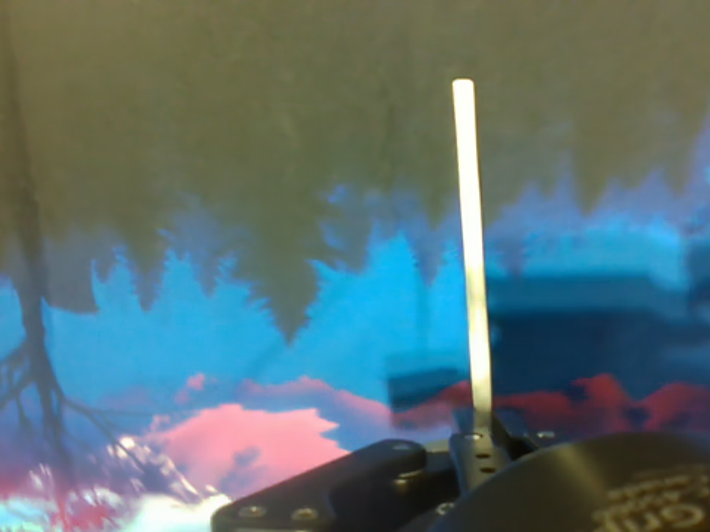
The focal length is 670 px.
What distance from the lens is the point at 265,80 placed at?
0.374m

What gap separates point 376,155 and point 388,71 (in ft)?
0.150

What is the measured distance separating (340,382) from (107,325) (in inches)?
5.70

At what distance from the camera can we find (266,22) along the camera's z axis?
36.9 cm

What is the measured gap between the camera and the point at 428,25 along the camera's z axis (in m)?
0.359

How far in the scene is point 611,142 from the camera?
356mm

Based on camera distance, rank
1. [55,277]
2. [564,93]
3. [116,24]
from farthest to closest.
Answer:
[55,277] > [116,24] > [564,93]

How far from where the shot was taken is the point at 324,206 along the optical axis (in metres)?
0.380

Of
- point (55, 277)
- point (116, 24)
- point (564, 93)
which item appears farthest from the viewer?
point (55, 277)

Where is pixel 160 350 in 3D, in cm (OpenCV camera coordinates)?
(-11.6, 5.1, 40.5)

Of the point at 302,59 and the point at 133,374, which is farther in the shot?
the point at 133,374

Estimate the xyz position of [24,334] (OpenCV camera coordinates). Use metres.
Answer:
(-0.201, 0.042, 0.415)

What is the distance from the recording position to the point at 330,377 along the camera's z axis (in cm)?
39.4

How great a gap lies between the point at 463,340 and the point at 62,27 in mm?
288

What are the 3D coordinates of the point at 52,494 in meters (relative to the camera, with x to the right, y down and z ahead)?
(-0.190, 0.144, 0.427)

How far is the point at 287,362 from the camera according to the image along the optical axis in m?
0.396

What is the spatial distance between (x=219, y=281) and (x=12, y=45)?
0.583ft

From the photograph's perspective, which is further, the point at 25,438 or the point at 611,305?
the point at 25,438

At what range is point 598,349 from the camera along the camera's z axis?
1.223 feet

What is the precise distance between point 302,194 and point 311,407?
0.126m

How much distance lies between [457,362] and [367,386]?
2.15 inches

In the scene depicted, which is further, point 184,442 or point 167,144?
point 184,442

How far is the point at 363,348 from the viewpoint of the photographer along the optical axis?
38.9cm
